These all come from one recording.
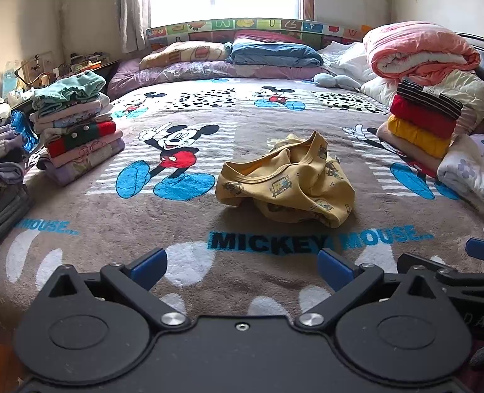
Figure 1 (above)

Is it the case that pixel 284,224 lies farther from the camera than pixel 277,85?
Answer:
No.
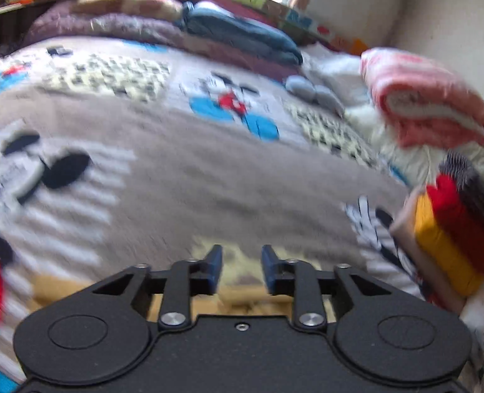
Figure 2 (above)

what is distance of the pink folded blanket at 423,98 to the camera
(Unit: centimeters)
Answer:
56.2 centimetres.
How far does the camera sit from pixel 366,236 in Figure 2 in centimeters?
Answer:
31.0 centimetres.
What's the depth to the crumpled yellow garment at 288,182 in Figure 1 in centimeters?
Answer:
31.7 centimetres.
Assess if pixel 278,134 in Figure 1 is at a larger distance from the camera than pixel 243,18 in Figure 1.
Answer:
No.
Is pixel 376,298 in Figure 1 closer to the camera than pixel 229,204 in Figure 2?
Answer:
Yes.
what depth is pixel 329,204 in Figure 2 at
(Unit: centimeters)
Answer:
33.2 centimetres.
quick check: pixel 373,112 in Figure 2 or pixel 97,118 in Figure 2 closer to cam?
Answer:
Pixel 97,118 in Figure 2.
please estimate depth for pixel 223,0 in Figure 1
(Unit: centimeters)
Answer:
139.8 centimetres.
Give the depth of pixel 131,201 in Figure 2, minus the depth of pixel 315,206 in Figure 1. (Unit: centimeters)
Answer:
-8.5 centimetres.
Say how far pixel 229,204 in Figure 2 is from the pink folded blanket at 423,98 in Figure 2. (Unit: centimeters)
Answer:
77.4 centimetres.
